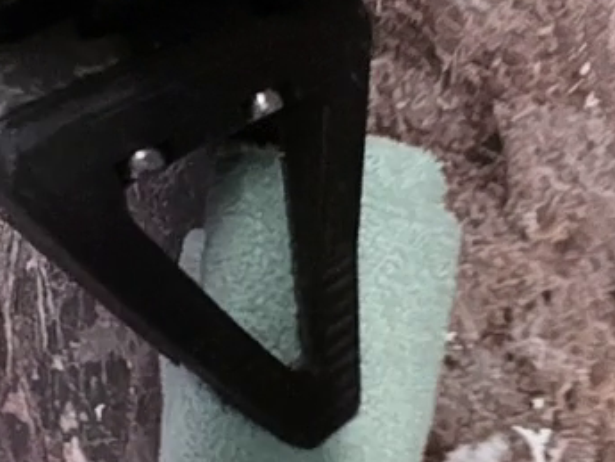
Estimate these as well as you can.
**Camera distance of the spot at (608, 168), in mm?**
138mm

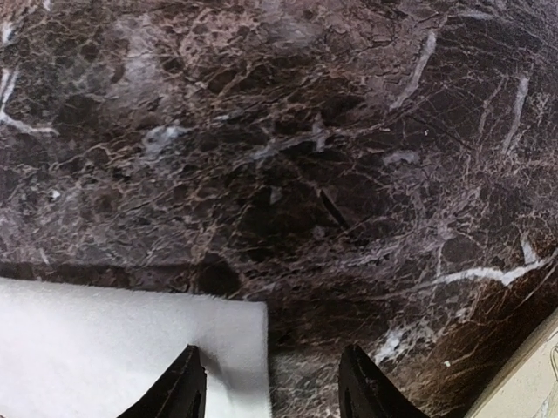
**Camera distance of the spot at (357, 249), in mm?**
106mm

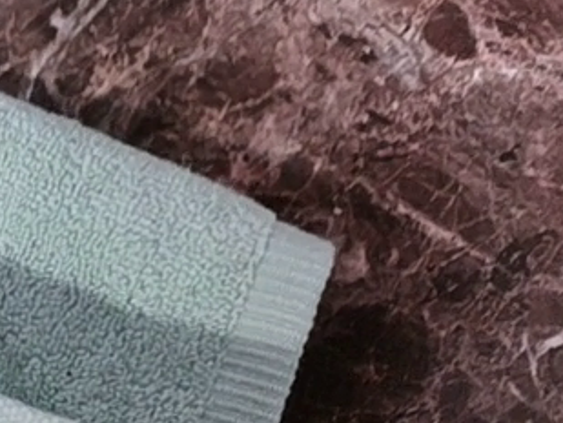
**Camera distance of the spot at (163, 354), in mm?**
135mm

